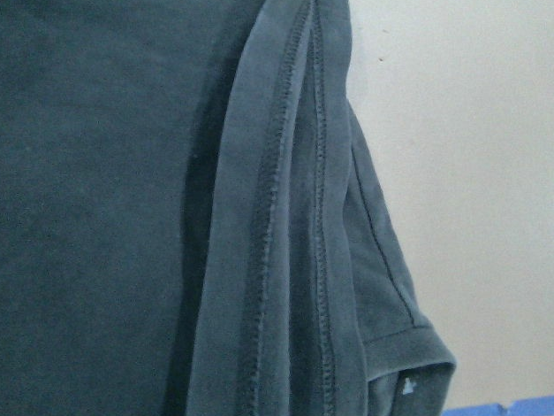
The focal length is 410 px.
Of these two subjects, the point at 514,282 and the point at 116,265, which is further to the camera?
the point at 514,282

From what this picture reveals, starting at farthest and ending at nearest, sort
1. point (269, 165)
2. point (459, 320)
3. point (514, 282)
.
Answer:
point (514, 282), point (459, 320), point (269, 165)

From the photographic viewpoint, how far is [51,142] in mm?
143

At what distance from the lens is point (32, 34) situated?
0.147 m

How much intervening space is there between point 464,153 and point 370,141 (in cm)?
6.7

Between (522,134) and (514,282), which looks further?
(522,134)

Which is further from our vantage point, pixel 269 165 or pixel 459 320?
pixel 459 320

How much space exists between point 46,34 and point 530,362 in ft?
0.903

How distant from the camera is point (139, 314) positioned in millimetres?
143

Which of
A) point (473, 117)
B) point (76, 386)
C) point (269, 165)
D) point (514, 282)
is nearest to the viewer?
point (76, 386)

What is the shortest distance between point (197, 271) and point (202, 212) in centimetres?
2.3

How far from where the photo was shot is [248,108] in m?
0.172

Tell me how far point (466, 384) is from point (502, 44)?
0.227m

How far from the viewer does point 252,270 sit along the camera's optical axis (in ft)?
0.498

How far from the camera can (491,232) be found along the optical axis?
233 mm

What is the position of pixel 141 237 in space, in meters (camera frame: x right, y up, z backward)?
(-0.049, -0.011, -0.149)

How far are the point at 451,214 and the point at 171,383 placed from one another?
16.4cm

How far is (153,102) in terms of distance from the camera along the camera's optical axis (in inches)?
6.33

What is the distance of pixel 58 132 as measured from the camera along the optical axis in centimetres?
14.4

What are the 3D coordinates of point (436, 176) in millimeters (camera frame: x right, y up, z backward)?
(88, 17, -225)

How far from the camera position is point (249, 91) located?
17.5cm

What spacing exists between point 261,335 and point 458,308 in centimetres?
11.8

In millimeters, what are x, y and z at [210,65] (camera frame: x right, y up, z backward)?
(-29, 62, -177)
